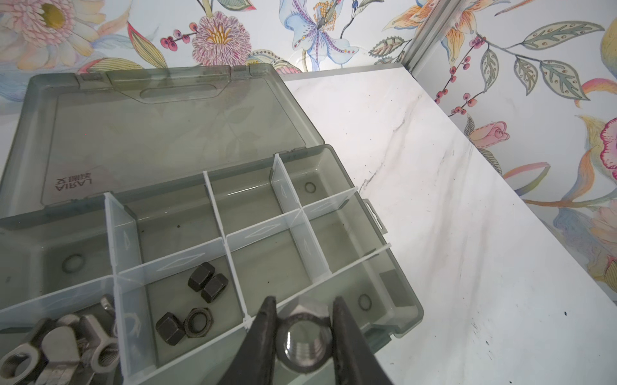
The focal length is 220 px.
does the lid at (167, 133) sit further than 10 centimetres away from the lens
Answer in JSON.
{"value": true}
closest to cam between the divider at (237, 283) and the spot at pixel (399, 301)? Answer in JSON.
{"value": "divider at (237, 283)"}
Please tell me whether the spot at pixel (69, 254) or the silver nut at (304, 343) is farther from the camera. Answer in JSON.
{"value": "spot at pixel (69, 254)"}
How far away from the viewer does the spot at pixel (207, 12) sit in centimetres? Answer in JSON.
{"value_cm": 30}
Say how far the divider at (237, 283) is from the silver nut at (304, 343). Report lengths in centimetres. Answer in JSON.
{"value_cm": 11}
